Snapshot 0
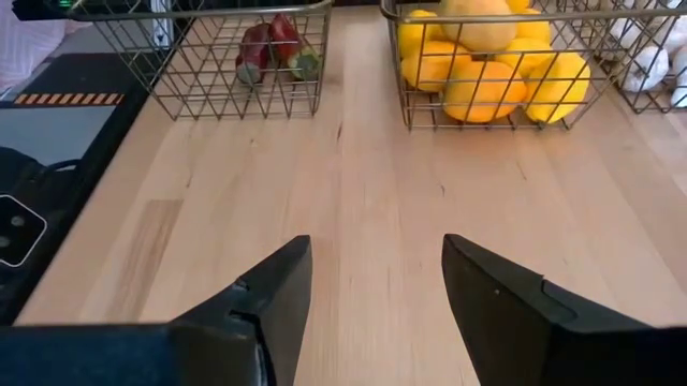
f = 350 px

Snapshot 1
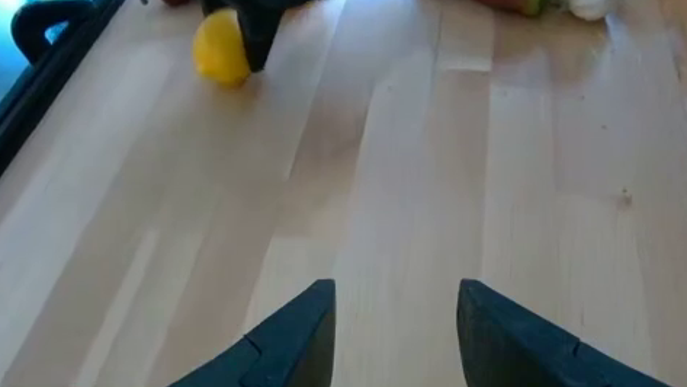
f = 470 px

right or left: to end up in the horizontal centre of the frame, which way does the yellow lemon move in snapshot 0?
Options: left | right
left
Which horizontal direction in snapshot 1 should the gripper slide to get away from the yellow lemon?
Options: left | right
right
